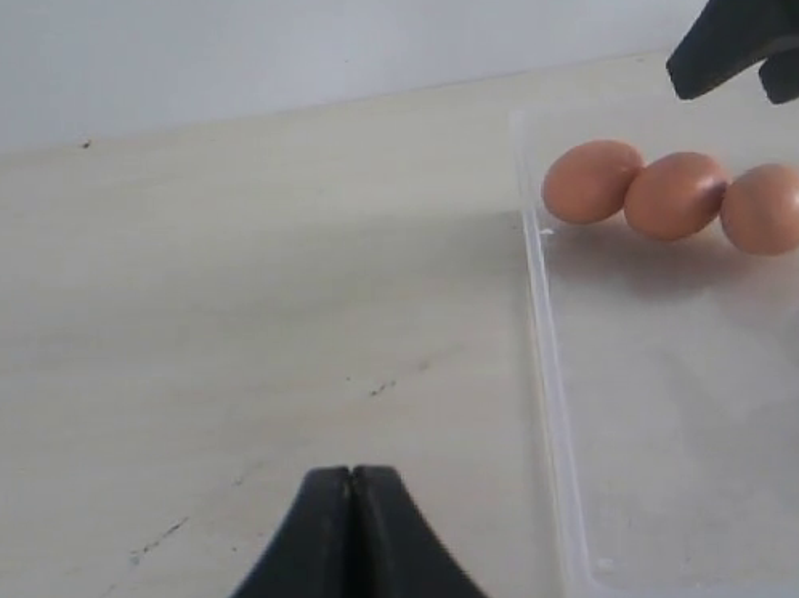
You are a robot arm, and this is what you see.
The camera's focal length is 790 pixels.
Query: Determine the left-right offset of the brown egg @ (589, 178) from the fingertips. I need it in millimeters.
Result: 127 mm to the right, approximately.
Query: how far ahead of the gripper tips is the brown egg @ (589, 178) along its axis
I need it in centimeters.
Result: Approximately 31.1 cm.
